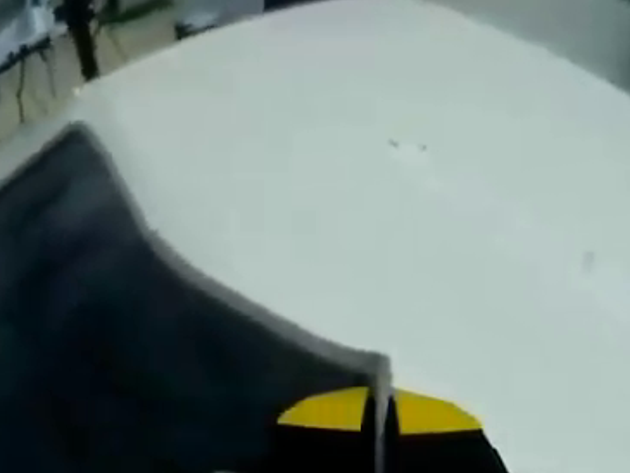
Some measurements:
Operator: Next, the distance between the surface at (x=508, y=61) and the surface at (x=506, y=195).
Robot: 39.9 centimeters
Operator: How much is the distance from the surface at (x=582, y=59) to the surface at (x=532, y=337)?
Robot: 241.3 centimeters
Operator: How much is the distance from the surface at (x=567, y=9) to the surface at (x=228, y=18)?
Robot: 214.5 centimeters
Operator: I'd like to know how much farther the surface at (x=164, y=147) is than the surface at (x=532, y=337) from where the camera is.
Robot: 14.1 centimeters
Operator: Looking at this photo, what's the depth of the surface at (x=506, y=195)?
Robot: 31.6 centimeters
